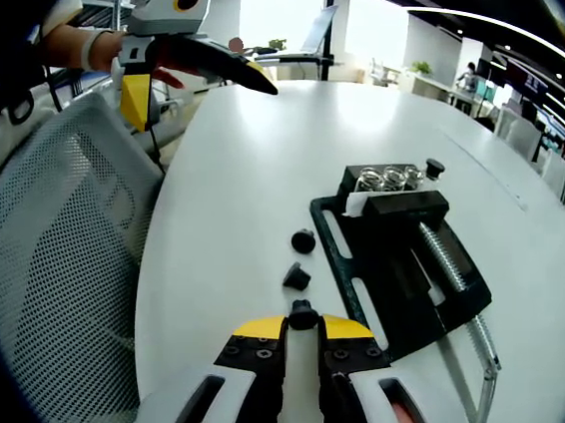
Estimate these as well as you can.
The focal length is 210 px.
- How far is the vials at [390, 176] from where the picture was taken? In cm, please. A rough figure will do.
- 15cm
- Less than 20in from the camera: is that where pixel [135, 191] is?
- Yes
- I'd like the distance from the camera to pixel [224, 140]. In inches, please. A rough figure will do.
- 12in
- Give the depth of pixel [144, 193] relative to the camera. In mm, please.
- 214mm
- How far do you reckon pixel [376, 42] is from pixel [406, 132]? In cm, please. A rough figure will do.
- 463cm
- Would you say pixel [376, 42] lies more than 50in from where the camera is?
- Yes
